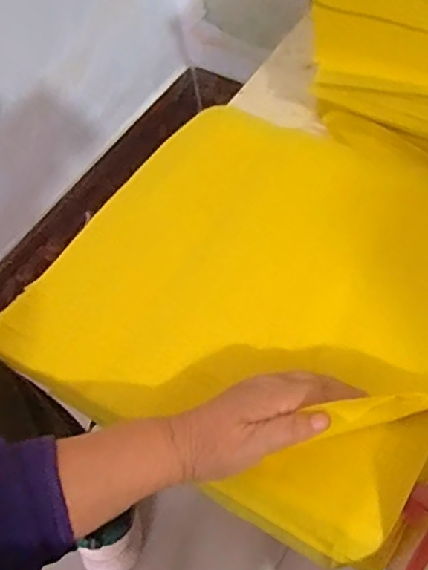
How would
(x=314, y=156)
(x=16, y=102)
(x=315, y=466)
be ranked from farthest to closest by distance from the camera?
(x=16, y=102) → (x=314, y=156) → (x=315, y=466)

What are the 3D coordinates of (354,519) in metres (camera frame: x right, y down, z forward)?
(0.093, 0.157, 0.352)

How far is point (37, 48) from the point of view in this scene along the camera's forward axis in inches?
35.06

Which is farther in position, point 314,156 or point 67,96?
point 67,96

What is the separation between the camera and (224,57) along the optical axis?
114.3cm

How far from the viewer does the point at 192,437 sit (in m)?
0.359

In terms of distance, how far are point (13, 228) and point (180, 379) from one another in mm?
621

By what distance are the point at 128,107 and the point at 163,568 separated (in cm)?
79.0

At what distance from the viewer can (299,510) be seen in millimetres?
368

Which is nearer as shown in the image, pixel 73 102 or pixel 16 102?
pixel 16 102

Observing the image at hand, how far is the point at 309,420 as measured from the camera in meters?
0.354

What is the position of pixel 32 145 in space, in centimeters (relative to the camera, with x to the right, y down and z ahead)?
(-27.6, -21.2, 94.2)

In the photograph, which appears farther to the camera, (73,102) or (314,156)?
(73,102)

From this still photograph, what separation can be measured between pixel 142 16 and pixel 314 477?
0.906m

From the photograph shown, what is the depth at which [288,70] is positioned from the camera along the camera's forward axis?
0.688m

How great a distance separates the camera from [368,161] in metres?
0.560

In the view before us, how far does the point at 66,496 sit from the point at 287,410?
14.3 cm

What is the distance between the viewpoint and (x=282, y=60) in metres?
0.699

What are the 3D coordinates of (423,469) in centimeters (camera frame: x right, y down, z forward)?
(14.6, 12.9, 36.6)

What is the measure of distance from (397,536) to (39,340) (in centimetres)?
31.8

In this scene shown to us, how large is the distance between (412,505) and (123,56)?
912 mm

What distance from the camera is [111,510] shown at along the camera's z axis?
35.1 cm

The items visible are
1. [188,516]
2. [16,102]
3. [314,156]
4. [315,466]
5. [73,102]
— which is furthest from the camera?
[73,102]
